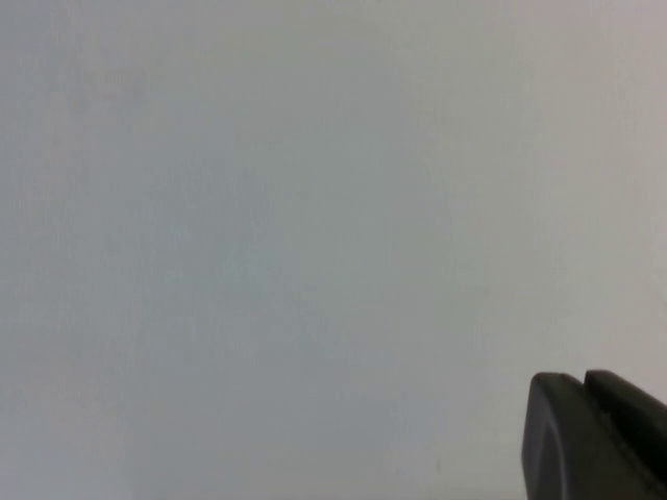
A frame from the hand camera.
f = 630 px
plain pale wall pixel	(293, 230)
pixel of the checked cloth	Not in this picture.
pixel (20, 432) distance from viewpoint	598 mm.
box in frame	No.
